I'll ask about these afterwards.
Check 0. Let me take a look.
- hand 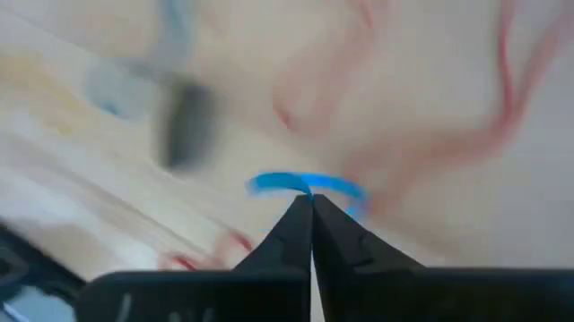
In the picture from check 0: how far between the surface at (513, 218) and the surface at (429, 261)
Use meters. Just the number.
0.047
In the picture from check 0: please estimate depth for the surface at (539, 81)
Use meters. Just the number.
0.133
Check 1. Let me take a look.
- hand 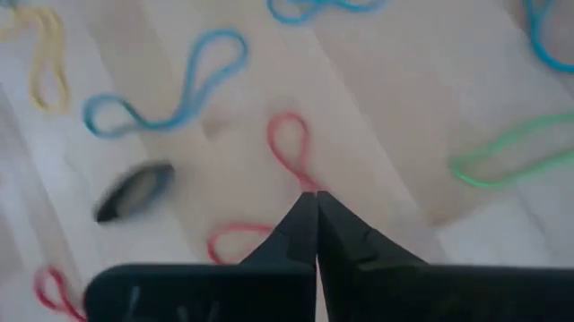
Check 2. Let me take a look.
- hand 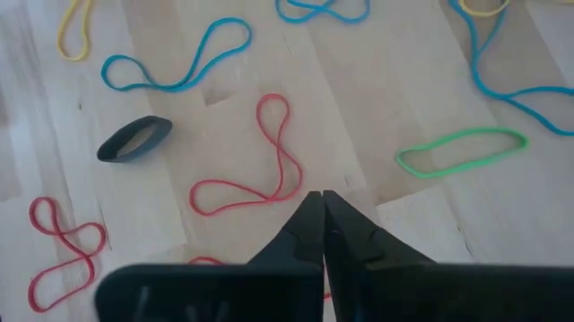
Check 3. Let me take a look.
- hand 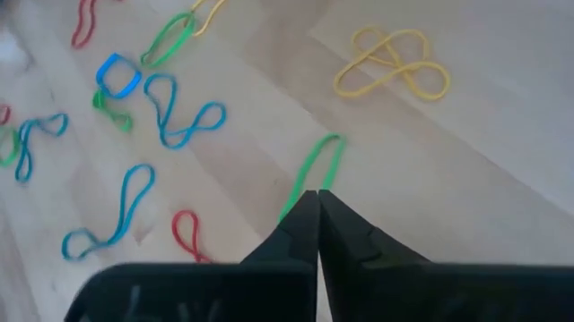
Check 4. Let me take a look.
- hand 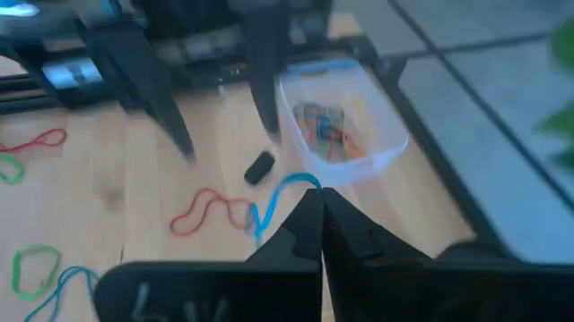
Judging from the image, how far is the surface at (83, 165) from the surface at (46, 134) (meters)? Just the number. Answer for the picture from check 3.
0.094
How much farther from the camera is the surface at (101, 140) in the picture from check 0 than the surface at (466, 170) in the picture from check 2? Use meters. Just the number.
0.038
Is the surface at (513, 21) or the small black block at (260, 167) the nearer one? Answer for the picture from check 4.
small black block at (260, 167)
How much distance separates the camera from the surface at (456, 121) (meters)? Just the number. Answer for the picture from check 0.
0.147
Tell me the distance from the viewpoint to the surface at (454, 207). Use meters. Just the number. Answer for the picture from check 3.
0.174
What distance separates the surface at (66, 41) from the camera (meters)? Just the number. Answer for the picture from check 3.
0.382
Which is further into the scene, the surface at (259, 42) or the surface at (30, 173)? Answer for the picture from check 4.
surface at (30, 173)
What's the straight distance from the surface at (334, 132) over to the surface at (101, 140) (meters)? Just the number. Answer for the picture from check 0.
0.185
